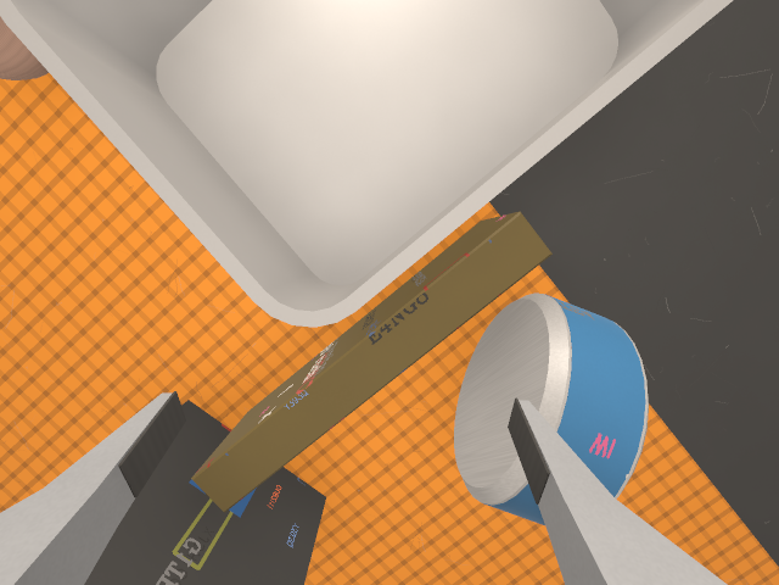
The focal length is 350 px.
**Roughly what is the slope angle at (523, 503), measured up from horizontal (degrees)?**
34 deg

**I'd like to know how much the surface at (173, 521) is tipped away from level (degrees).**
90 deg

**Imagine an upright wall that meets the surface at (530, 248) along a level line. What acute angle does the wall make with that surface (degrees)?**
90 deg

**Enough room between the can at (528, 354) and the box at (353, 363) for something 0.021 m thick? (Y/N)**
N

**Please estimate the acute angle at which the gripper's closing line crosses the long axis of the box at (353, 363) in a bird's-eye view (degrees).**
41 deg

